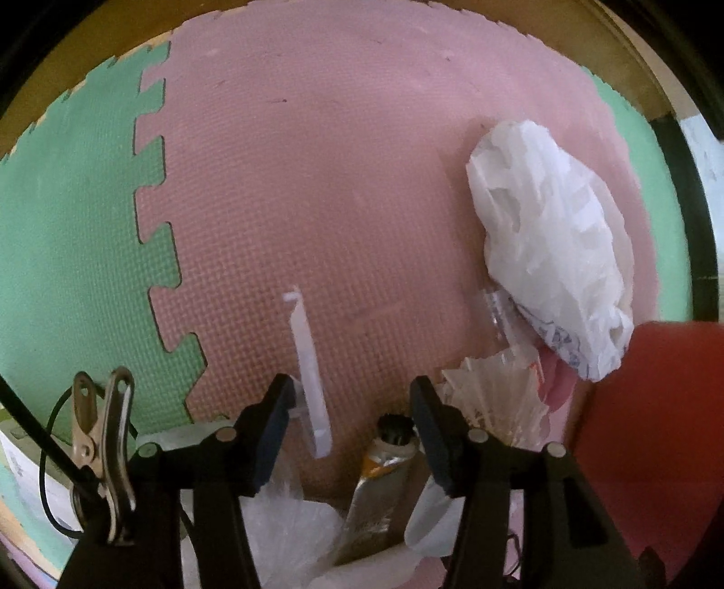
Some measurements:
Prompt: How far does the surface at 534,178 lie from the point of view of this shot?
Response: 9cm

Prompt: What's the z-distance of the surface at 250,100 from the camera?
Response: 11cm

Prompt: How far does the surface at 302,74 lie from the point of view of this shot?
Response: 11cm

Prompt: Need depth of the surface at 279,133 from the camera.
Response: 11cm

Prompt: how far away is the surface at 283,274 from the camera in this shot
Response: 11cm

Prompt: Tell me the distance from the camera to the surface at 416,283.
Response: 12cm

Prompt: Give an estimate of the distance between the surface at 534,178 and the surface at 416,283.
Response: 7cm

